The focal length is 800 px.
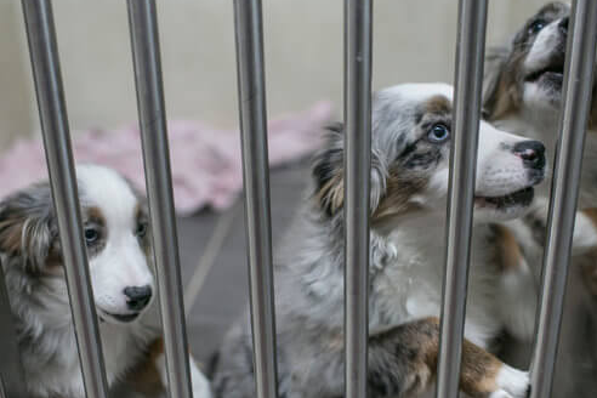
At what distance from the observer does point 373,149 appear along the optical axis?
68 cm

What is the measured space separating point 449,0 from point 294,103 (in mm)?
518

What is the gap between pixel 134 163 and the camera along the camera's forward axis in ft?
5.85

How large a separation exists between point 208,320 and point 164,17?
112 centimetres

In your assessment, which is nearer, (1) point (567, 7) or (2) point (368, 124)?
(2) point (368, 124)

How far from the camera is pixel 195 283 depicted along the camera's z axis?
1463mm

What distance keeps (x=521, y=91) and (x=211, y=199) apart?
1.23m

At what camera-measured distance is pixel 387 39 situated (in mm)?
1714

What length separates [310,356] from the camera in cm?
74

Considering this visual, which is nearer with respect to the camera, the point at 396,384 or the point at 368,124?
the point at 368,124

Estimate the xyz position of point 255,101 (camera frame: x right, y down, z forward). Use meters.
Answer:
(-0.03, -0.06, 0.53)

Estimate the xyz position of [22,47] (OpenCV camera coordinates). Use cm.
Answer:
(-66, -36, 194)

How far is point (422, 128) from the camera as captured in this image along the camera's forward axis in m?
0.68

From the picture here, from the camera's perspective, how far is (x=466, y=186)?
54 centimetres

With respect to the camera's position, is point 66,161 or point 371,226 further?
point 371,226

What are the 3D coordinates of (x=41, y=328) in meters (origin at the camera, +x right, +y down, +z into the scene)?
(-0.23, 0.12, 0.73)

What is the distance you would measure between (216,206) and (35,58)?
1.32m

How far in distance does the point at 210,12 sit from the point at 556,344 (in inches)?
66.7

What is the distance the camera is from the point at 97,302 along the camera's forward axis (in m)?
0.72

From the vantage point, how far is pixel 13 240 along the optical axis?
2.37ft

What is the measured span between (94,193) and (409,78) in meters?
0.33
